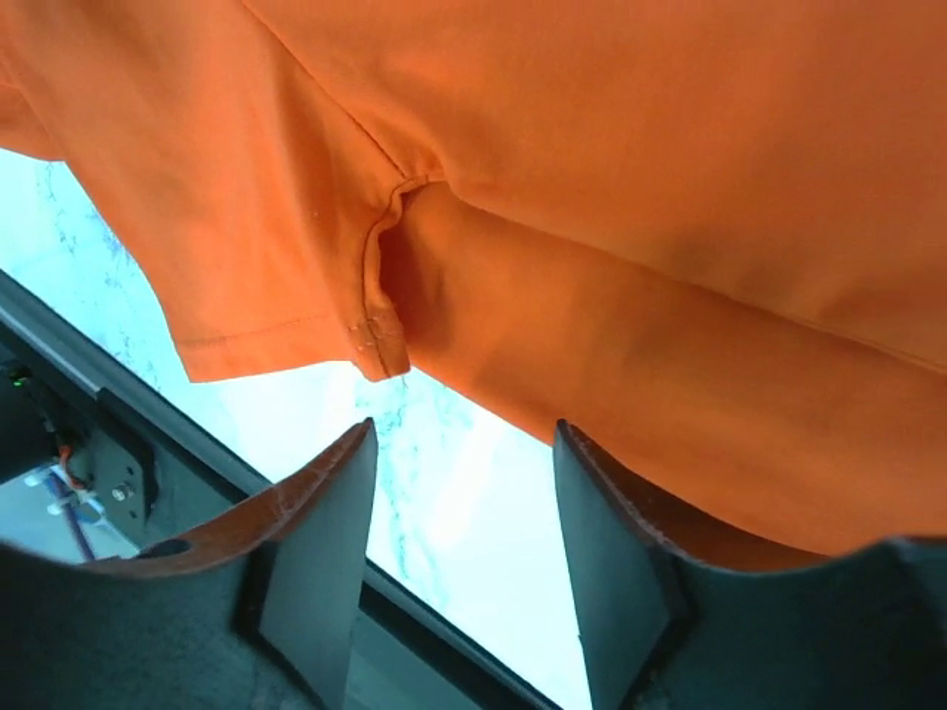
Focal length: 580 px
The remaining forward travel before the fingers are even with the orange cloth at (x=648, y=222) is 25 mm.
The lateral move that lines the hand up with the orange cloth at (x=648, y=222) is 42 mm to the right.
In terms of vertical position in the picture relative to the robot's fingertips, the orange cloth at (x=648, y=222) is further up.
